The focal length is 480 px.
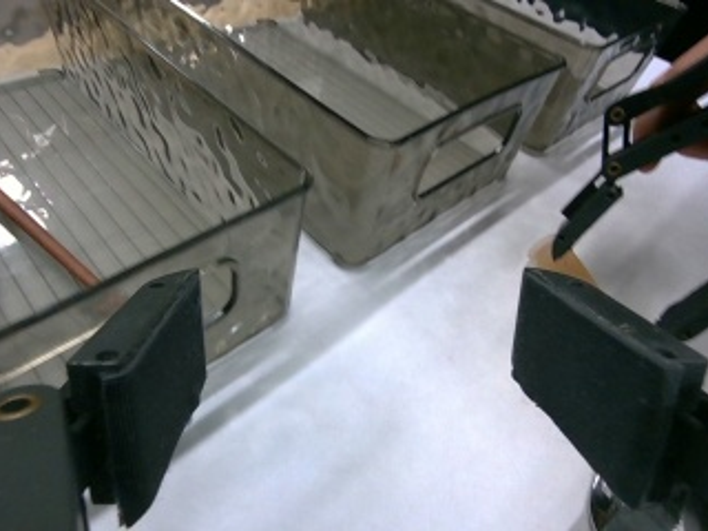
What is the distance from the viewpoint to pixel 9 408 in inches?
2.38

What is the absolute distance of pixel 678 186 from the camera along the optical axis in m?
0.348

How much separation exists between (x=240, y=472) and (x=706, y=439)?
0.474 ft

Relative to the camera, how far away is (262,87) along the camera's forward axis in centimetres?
21.9

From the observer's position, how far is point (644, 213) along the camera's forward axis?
0.320m

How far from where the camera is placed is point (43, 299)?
0.196 meters

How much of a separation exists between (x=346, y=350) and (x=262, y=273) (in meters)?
0.058

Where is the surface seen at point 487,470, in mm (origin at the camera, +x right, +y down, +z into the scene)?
(51, 79, 187)

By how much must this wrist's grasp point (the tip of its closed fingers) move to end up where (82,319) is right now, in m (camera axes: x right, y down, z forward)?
(-0.073, 0.007, 0.008)

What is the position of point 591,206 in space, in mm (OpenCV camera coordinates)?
(105, -26, 218)

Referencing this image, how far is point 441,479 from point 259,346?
0.291 feet

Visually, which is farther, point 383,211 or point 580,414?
point 383,211

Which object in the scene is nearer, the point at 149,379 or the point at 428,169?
the point at 149,379

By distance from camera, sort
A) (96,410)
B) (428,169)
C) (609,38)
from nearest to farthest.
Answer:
(96,410), (428,169), (609,38)

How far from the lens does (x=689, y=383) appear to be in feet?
0.223

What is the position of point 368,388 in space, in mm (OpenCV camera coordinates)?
(6, 51, 201)

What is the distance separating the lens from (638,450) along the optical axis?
0.238 ft

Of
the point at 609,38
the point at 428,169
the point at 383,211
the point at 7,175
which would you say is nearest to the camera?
the point at 383,211

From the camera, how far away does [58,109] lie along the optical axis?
28.5 cm

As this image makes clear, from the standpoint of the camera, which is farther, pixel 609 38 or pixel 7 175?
pixel 609 38

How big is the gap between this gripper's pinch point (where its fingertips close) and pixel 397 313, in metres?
0.118

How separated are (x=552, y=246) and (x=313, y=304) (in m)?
0.118

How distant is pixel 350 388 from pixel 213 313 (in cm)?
6.6

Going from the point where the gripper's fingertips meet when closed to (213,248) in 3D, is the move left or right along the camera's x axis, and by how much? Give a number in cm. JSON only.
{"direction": "left", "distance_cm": 4.5}

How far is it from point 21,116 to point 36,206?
86mm

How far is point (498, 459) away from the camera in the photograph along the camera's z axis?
7.50 inches

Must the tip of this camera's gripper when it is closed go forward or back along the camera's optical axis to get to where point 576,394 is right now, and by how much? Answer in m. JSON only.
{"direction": "back", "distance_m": 0.030}
